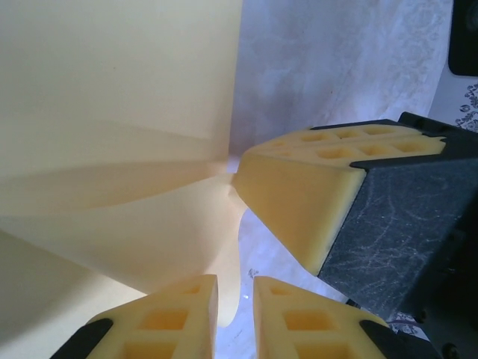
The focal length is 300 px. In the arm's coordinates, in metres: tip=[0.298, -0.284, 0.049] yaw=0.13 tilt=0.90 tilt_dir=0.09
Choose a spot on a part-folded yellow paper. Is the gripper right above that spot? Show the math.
Part-folded yellow paper: pixel (116, 89)
Going straight down, the gripper lands at: (175, 250)
Offset right in the image: about -0.009 m
Offset up in the image: about 0.060 m
Image right, in the arm's axes = (cos(yaw), sin(yaw)) = (cos(0.13), sin(0.13)) = (0.992, 0.130)
Image up, in the arm's axes = (-sin(yaw), cos(yaw)) = (-0.130, 0.992)
Move = offset right * image right + offset up * image up = -0.009 * (0.992, 0.130) + 0.060 * (-0.130, 0.992) = (-0.017, 0.058) m
New position = tip + move = (0.298, -0.284) + (-0.017, 0.058) = (0.281, -0.226) m
Length of the move = sqrt((-0.017)^2 + 0.058^2) = 0.060 m
Lined up (within 0.02 m)? 0.060 >= 0.02, so no
